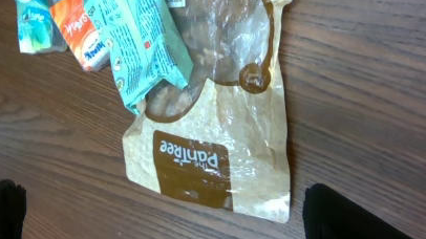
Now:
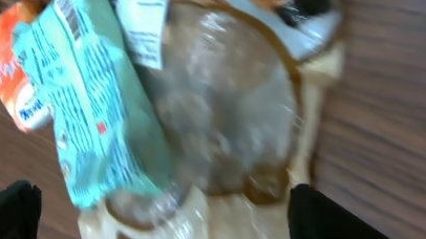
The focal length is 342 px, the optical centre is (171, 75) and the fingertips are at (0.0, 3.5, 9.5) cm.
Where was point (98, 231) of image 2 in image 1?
[138, 137]
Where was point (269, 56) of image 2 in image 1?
out of view
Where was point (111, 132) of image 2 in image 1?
[154, 44]
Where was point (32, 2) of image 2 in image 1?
out of view
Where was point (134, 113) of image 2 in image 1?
[169, 32]
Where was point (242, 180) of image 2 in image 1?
[239, 76]
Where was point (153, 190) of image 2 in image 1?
[181, 78]
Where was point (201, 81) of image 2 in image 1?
[211, 9]
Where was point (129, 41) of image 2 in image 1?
out of view
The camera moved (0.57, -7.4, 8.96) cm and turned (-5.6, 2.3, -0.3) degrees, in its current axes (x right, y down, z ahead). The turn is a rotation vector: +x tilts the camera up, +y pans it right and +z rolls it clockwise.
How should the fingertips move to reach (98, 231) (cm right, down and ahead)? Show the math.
In image 1: (138, 137)
Lens distortion: small
With the camera's turn undone = (138, 137) rotated by (5.6, -2.3, 0.3) degrees = (124, 103)
Parallax in y = 103 - 231 = -128 px
Pixels from centre = 103 - 75 = 28 px
Depth = (focal length * move down - pixels from centre * move ahead) / parallax = (342 * (-7.4) - 28 * 8.96) / (-128) = (-2530.8 - 250.88) / (-128) = -2781.68 / (-128) = 21.7 cm
Right of the camera = (x - centre x) * depth / focal length = (98 - 171) * 21.7 / 342 = -4.6 cm
Down from the camera = (y - centre y) * depth / focal length = (231 - 75) * 21.7 / 342 = 9.9 cm
Offset = (right, down, depth) - fingertips = (-4.6, 9.9, 21.7) - (0.0, 3.5, 9.5) = (-4.6, 6.4, 12.2) cm
Would closing now pinch that exact spot? no
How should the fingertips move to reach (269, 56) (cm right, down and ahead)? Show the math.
In image 1: out of view, so can't triangulate
Depth ≈ 14.6 cm
Right of the camera = (x - centre x) * depth / focal length = (269 - 171) * 14.6 / 342 = 4.2 cm
Down from the camera = (y - centre y) * depth / focal length = (56 - 75) * 14.6 / 342 = -0.8 cm
Offset = (right, down, depth) - fingertips = (4.2, -0.8, 14.6) - (0.0, 3.5, 9.5) = (4.2, -4.3, 5.1) cm
Would closing now pinch that exact spot? no
